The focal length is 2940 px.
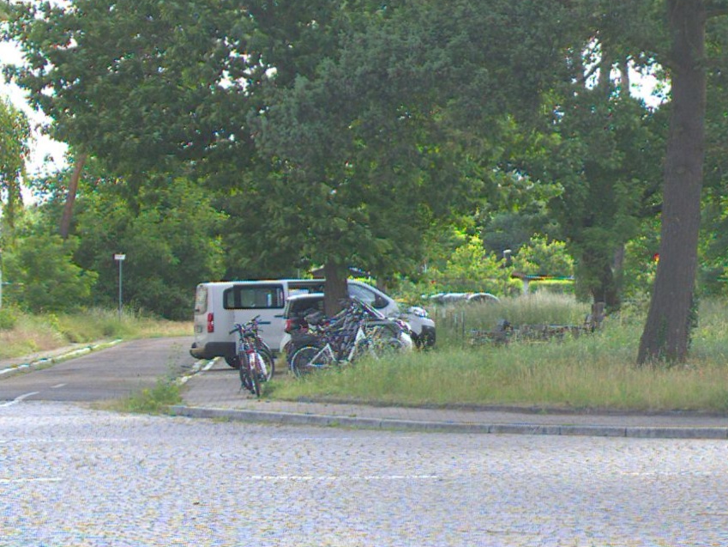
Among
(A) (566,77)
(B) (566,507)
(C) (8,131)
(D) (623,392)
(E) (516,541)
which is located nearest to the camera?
(E) (516,541)

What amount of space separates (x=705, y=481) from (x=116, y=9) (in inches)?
1266

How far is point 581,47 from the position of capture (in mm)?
38084

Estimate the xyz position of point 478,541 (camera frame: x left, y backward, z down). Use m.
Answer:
(-0.68, -17.41, 1.58)

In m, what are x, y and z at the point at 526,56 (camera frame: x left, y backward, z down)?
(-2.08, -37.63, -2.76)

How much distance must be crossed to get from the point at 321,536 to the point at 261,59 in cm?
3418

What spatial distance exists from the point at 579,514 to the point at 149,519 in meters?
2.84

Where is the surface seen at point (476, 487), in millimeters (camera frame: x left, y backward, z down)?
(-857, -22331, 1615)

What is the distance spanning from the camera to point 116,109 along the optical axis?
52.4m

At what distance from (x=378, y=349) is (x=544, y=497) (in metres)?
25.3

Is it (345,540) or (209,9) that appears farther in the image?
(209,9)

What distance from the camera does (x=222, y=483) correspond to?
2261cm

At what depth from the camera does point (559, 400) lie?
1380 inches

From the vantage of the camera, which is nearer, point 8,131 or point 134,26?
point 134,26

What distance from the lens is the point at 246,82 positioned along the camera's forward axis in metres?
52.1

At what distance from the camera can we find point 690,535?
18.0m

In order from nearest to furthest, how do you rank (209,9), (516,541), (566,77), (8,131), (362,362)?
(516,541) → (566,77) → (362,362) → (209,9) → (8,131)

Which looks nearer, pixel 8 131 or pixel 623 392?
pixel 623 392

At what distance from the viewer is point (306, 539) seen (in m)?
17.6

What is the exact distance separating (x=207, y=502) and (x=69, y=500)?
102cm

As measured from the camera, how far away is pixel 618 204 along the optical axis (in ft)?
251

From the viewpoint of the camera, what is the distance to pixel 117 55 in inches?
2094

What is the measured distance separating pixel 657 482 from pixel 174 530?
5.42 metres
